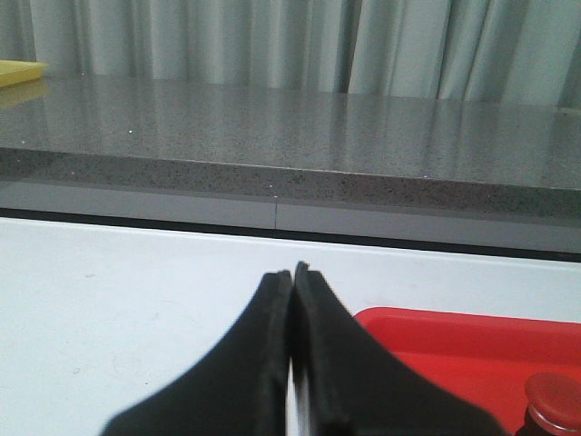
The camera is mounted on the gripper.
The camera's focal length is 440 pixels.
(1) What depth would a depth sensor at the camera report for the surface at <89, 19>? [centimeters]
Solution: Approximately 109.4 centimetres.
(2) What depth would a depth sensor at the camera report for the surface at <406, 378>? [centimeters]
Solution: Approximately 7.1 centimetres.
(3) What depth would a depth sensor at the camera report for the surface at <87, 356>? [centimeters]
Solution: Approximately 36.6 centimetres.
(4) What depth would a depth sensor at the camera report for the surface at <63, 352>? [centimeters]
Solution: Approximately 36.8 centimetres.
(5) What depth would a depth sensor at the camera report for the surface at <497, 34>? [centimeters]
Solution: Approximately 104.8 centimetres.
